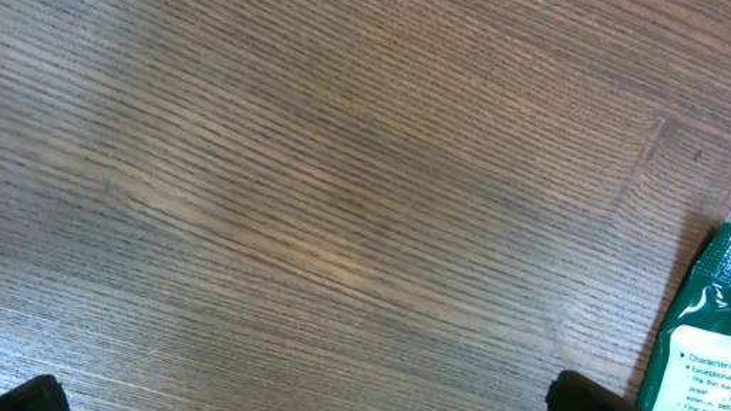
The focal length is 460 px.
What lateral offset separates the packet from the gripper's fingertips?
Right 15.6 centimeters.

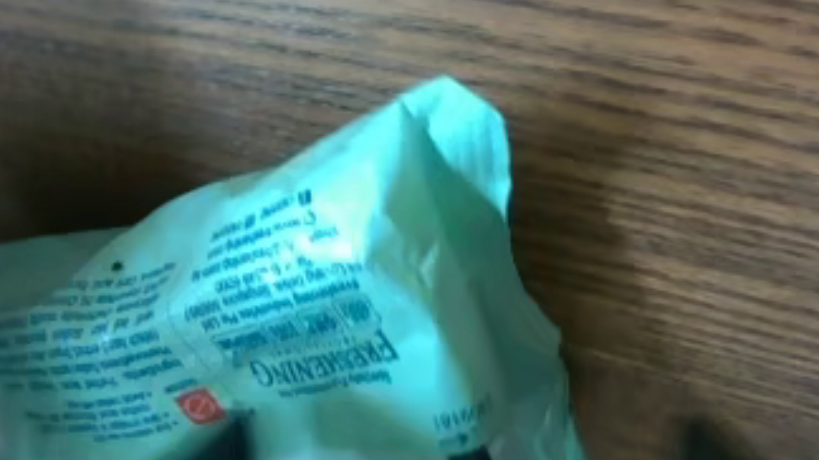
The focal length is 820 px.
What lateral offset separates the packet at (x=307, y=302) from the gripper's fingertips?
Left 1.6 centimeters.

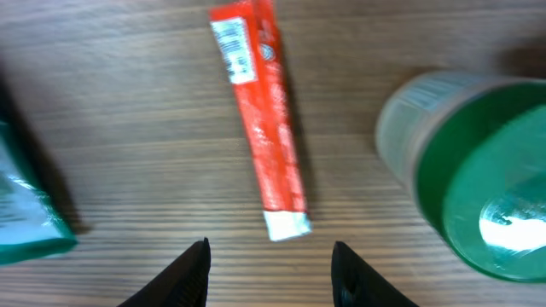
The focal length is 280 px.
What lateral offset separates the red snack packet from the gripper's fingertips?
Left 1.4 centimeters.

